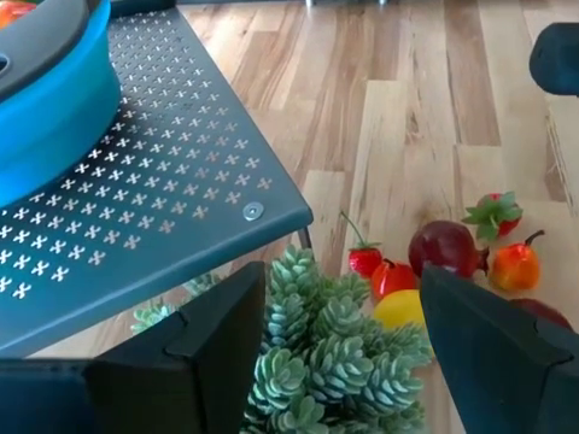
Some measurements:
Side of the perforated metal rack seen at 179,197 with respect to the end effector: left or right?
left
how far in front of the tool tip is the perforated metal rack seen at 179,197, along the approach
roughly 8.5 cm
